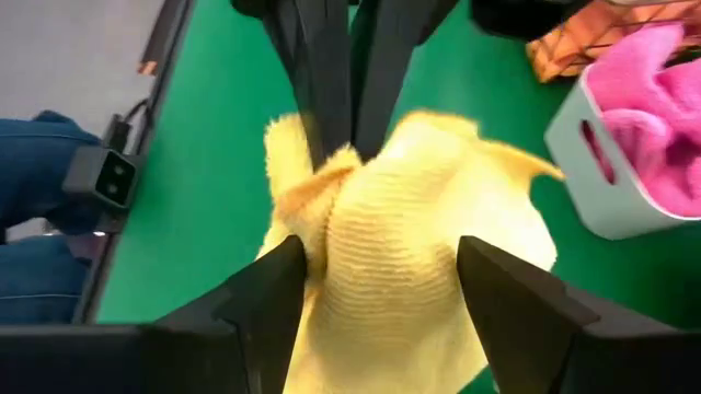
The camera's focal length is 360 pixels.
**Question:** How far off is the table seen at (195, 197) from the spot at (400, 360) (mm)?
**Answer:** 286

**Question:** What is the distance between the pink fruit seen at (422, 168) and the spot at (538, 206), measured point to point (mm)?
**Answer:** no pink fruit visible

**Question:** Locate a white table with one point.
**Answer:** white table not visible

